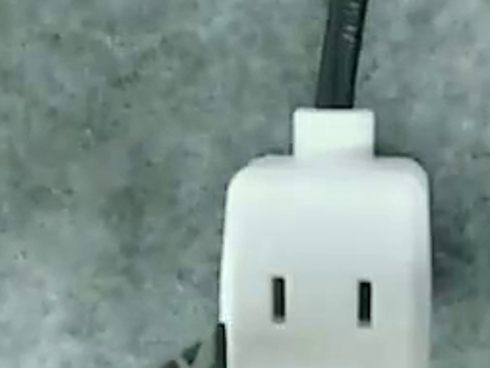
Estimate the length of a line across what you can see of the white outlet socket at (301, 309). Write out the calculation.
True span ≈ 3.0 cm
Edge pixels: (219, 309), (430, 309)
Apparent span = 430 − 219 = 211 px
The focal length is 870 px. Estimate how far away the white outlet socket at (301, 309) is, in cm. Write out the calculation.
Distance from the camera = focal length × true span / apparent span = 870 × 3.0 / 211 = 12.4 cm
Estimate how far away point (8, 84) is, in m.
0.14
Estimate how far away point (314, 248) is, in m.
0.12
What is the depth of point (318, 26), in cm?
13.2
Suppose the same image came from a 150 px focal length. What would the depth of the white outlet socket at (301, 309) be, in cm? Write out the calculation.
Distance from the camera = focal length × true span / apparent span = 150 × 3.0 / 211 = 2.1 cm
